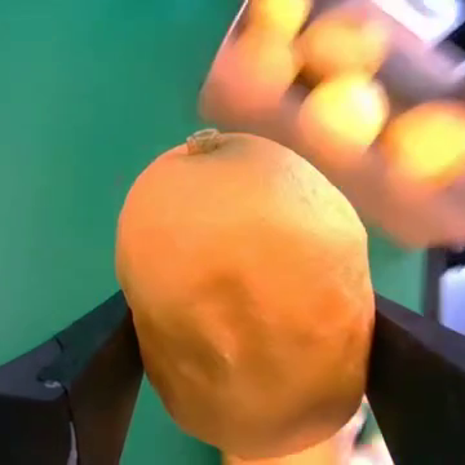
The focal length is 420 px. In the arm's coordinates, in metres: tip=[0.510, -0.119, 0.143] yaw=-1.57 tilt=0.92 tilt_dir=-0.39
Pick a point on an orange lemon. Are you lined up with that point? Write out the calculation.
Orange lemon: at (243, 291)
Spot straight below the gripper: (238, 310)
Offset right in the image ~ -0.019 m
Offset up in the image ~ -0.008 m (as if seen from straight overhead; perspective puts the point's pixel above the landing spot)
Image right, in the arm's axes = (cos(yaw), sin(yaw)) = (cos(-1.57), sin(-1.57)) = (0.001, -1.000)
Image up, in the arm's axes = (-sin(yaw), cos(yaw)) = (1.000, 0.001)
Move = offset right * image right + offset up * image up = -0.019 * (0.001, -1.000) + (-0.008) * (1.000, 0.001) = (-0.008, 0.019) m
New position = tip + move = (0.510, -0.119) + (-0.008, 0.019) = (0.502, -0.100) m
Distance to move = sqrt((-0.008)**2 + 0.019**2) = 0.021 m
Lined up (within 0.02 m)? 0.021 >= 0.02, so no
